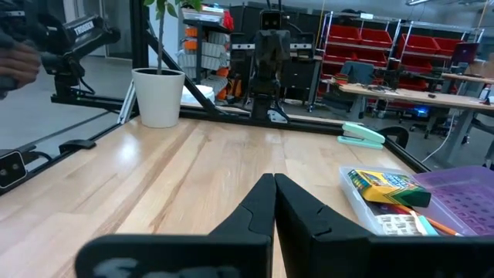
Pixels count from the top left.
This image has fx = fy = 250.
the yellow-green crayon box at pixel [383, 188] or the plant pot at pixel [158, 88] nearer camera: yellow-green crayon box
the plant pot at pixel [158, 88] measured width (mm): 108
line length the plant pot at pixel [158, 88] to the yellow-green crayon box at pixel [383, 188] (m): 0.518
